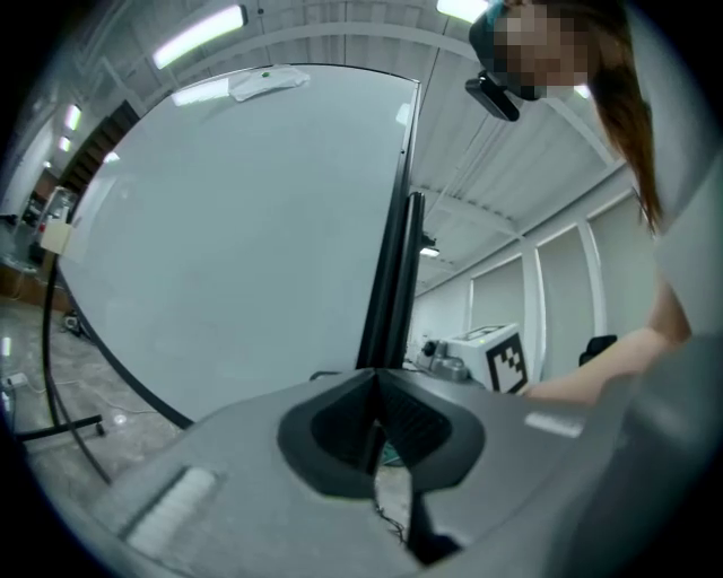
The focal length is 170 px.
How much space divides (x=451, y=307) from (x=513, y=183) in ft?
9.174

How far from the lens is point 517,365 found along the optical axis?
10.6 centimetres

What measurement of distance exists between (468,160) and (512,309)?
218.4 cm

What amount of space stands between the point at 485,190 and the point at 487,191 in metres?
0.040

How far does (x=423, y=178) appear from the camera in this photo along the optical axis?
1.835 m

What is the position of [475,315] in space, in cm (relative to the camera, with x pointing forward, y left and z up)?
(302.2, -213.7, -60.4)

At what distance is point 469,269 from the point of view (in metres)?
3.430

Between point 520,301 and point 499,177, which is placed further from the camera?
point 520,301

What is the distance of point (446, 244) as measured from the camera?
310.5cm

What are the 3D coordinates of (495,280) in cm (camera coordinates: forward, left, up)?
(263.9, -230.4, 8.6)

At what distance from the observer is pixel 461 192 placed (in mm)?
1867

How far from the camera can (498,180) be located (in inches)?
58.73

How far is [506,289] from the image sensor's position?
2330mm

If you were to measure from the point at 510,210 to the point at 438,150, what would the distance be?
1.377 metres

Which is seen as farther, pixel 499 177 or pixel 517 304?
pixel 517 304

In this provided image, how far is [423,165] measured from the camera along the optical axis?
1645 millimetres

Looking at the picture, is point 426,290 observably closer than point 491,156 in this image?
No
